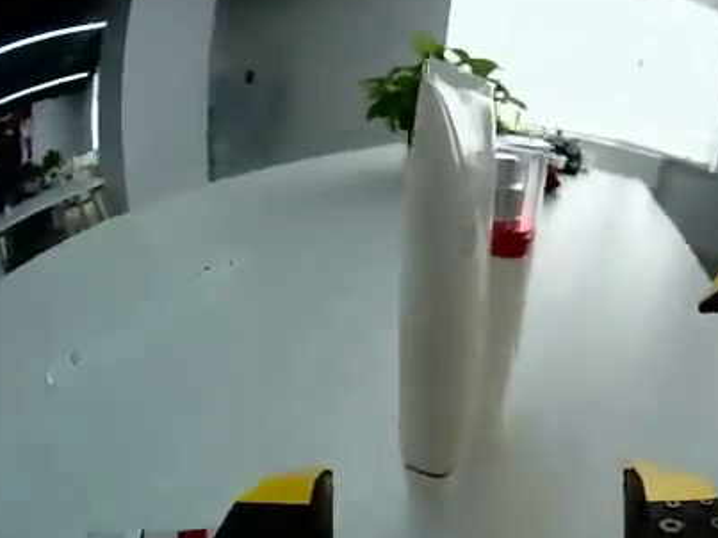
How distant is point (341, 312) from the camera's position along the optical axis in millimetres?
338

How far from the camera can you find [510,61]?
6.160ft

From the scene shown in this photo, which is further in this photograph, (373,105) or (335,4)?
(335,4)

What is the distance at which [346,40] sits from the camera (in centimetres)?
231.9

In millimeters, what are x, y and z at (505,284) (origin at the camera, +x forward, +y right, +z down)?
(147, 60, 6)

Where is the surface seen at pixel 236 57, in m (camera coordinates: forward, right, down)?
(2.783, -1.181, -1.796)

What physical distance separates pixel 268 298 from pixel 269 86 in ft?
9.379

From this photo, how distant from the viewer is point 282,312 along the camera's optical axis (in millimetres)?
344

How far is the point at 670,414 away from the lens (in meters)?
0.183

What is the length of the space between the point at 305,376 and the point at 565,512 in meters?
0.190

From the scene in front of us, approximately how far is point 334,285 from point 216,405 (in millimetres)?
185

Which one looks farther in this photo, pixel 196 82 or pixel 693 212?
pixel 196 82

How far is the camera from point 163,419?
22.4cm

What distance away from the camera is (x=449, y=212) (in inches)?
3.71

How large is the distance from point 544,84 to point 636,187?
3.424ft

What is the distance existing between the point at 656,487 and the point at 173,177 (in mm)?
2844

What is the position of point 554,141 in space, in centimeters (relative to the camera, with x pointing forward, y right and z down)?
(126.0, 72.0, -51.8)

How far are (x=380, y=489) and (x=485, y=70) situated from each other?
0.902 meters

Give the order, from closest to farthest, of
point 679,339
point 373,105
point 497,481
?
point 497,481 → point 679,339 → point 373,105

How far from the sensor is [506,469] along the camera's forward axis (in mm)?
173

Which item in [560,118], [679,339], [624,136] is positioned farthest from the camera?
[560,118]

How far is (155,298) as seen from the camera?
387 millimetres
